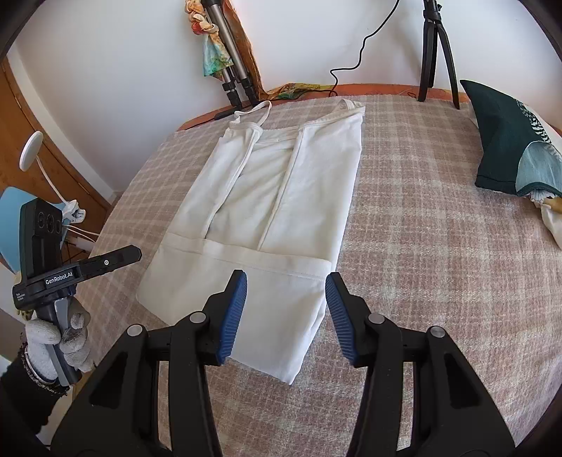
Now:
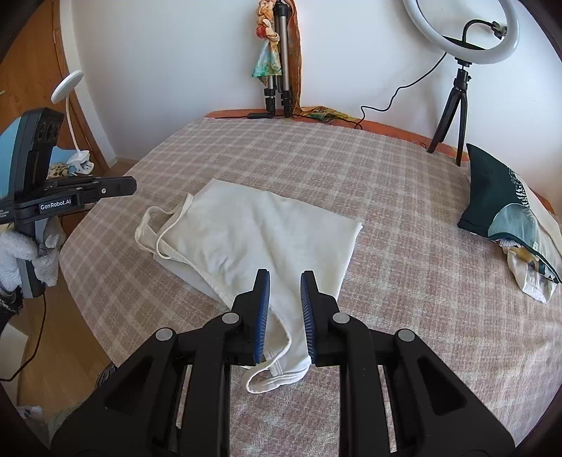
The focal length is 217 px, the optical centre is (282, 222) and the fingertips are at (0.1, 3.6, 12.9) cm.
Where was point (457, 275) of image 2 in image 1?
[486, 254]
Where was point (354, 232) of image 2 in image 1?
[343, 227]
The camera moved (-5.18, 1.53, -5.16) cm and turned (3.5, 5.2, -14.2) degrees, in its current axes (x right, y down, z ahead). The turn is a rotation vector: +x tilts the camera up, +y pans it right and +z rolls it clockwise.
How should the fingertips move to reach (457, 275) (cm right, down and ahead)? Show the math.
In image 1: (486, 254)
Lens distortion: too large to triangulate
Estimated depth ≈ 19.0 cm
Right of the camera ≈ 20.8 cm
Down from the camera ≈ 6.4 cm
From the fingertips = (right, down, depth) - fingertips = (20.8, 6.4, 19.0) - (0.1, 3.6, 12.9) = (20.7, 2.8, 6.1) cm
Would closing now pinch that exact spot? no
